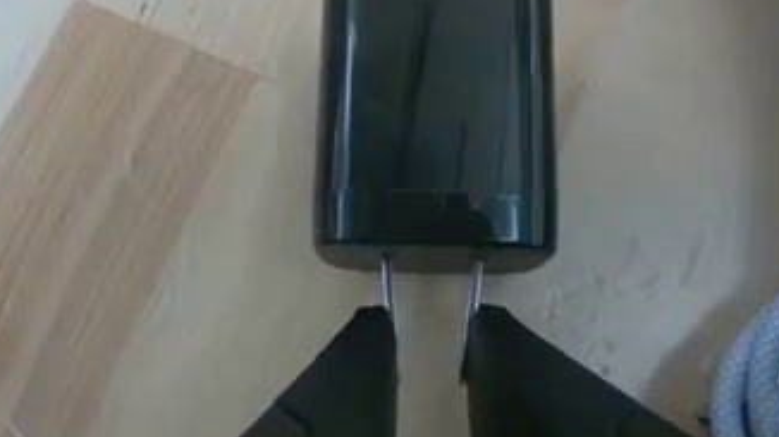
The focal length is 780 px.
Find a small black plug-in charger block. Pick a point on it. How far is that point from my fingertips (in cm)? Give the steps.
Where the fingertips would meet: at (432, 338), depth ≈ 10.9 cm
Small black plug-in charger block: at (436, 115), depth ≈ 10.4 cm
Ahead = object depth - fingertip depth = 10.4 - 10.9 = -0.5 cm
Right of the fingertips ≈ 0.0 cm
Down from the fingertips ≈ -3.1 cm
Distance = sqrt(ahead^2 + right^2 + down^2) = sqrt((-0.5)^2 + 0.0^2 + (-3.1)^2) = 3.1 cm
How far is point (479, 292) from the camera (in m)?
0.121
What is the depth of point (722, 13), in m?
0.133
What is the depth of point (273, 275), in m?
0.129
